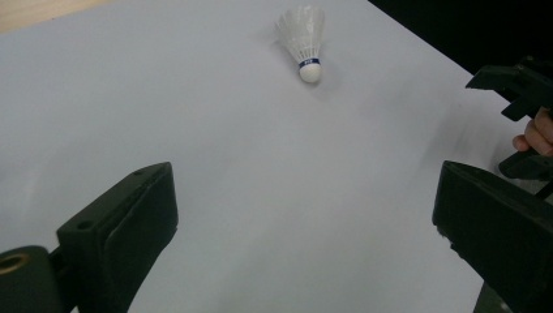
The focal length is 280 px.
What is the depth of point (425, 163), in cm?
32.7
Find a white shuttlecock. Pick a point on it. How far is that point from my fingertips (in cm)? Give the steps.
Where the fingertips would meet: pixel (301, 175), depth ~ 11.4 cm
White shuttlecock: pixel (300, 24), depth ~ 32.1 cm
Ahead = object depth - fingertip depth = 32.1 - 11.4 = 20.7 cm
Right of the fingertips ~ 1.7 cm
Down from the fingertips ~ -15.8 cm
Straight-line distance = sqrt(ahead**2 + right**2 + down**2) = sqrt(20.7**2 + 1.7**2 + (-15.8)**2) = 26.1 cm
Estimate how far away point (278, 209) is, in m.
0.258
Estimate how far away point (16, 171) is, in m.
0.219
